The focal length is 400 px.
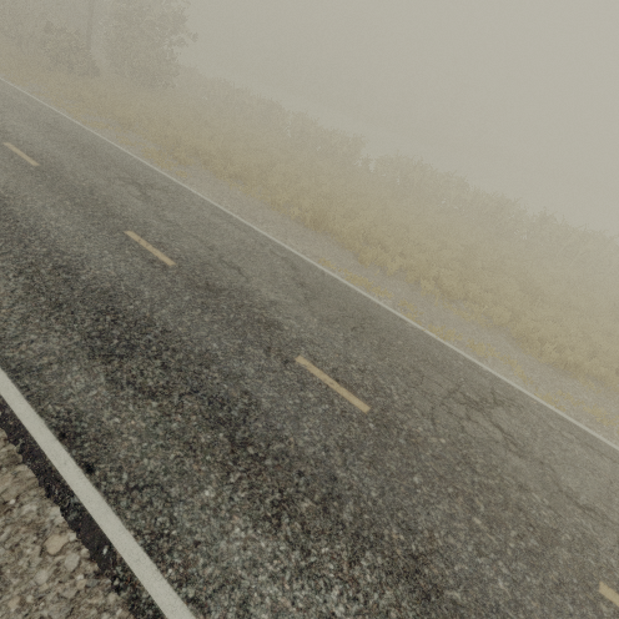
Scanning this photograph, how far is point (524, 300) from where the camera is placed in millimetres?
12604

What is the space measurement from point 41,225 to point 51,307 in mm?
2880

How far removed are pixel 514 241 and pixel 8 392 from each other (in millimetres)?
20631

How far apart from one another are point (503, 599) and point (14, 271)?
28.1 ft

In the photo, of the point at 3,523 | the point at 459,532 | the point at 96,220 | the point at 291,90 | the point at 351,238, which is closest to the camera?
the point at 3,523

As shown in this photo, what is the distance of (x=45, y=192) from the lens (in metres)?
9.41

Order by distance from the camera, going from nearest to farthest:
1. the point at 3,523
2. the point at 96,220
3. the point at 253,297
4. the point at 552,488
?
the point at 3,523
the point at 552,488
the point at 253,297
the point at 96,220

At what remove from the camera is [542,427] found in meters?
7.57

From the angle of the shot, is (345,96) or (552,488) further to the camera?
(345,96)

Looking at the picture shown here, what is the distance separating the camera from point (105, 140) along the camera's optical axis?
14269mm

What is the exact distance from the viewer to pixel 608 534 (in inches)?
230

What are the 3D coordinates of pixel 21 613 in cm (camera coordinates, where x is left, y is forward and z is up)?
(251, 360, -263)

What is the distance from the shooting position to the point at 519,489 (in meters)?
6.05

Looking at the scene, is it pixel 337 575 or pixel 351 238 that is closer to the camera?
pixel 337 575

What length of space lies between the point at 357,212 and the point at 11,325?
1213 centimetres

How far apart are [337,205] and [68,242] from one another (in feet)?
32.4

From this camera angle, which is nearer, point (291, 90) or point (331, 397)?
point (331, 397)

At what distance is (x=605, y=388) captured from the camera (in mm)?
9995

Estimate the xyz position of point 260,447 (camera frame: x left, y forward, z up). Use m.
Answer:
(0.66, 5.38, -1.81)

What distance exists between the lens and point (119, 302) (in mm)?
6934

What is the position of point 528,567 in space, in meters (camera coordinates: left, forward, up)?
(-2.68, 5.06, -3.14)

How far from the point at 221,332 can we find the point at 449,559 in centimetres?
463

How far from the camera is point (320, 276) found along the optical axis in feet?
33.2
